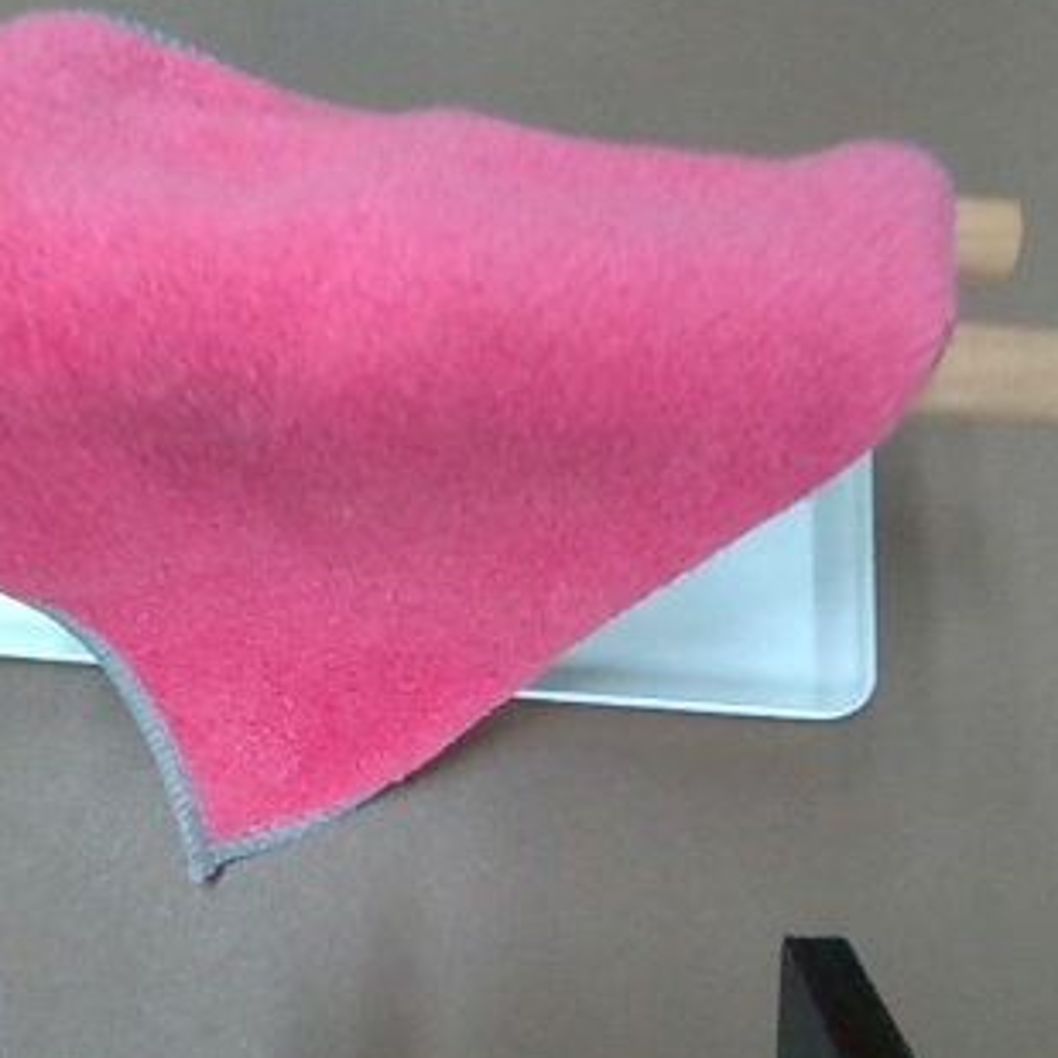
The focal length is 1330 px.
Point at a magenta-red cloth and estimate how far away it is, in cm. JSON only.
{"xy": [323, 402], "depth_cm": 19.4}
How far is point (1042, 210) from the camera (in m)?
0.347
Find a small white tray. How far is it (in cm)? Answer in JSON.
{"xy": [765, 631], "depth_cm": 30.5}
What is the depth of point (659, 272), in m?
0.188
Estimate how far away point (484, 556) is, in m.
0.225
